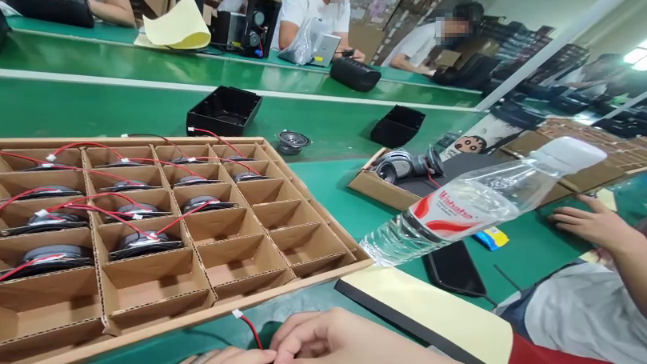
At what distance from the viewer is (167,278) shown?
20.1cm

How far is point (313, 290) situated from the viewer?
271mm

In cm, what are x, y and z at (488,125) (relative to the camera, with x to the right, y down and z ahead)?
(31.3, -13.7, 65.1)

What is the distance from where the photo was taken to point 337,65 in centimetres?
136.1

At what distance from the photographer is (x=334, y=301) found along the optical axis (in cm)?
26.8

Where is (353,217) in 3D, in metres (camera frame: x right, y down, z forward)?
(0.048, 0.081, 0.443)

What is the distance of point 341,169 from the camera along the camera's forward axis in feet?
1.835

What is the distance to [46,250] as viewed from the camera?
14.4cm

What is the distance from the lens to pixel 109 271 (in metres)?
0.146

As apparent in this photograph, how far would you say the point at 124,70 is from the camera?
1.230 metres

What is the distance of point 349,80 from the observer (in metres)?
1.280

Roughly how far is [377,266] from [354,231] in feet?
0.294

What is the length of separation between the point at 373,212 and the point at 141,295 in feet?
1.259

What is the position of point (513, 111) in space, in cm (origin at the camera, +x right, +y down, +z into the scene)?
(32.9, -16.0, 61.6)

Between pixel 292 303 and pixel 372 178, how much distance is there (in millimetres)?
304
